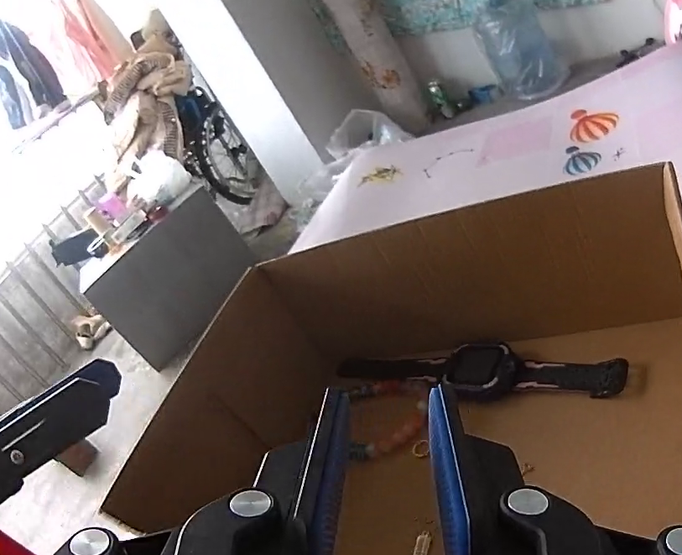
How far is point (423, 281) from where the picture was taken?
12.30 inches

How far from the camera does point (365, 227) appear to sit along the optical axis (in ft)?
1.831

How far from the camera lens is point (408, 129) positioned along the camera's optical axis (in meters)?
2.011

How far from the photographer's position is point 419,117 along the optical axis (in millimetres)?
1989

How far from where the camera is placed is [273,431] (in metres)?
0.331

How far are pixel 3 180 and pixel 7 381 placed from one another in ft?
3.036

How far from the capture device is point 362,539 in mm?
263

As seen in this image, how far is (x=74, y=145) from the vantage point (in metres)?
2.332

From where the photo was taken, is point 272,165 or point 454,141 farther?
point 272,165

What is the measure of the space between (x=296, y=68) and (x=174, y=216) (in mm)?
750

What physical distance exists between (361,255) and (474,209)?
0.260 feet

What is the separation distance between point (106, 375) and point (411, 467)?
17.7 cm

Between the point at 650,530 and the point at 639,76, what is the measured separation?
0.492 m

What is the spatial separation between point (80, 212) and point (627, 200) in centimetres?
259.4

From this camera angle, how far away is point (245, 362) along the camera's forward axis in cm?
32.9

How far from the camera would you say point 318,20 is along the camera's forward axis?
197.4 centimetres

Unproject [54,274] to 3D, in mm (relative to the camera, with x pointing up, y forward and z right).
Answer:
(15, 2215, -1381)

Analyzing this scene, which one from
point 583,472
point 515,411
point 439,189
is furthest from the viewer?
point 439,189

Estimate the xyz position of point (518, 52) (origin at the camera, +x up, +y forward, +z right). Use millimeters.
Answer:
(829, 1692, 633)

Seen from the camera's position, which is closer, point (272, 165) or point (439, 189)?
point (439, 189)

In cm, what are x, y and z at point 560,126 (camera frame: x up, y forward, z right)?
(16.4, 50.6, 23.4)

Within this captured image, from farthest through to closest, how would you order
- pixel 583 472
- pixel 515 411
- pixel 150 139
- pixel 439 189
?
1. pixel 150 139
2. pixel 439 189
3. pixel 515 411
4. pixel 583 472

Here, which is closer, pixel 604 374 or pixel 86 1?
pixel 604 374
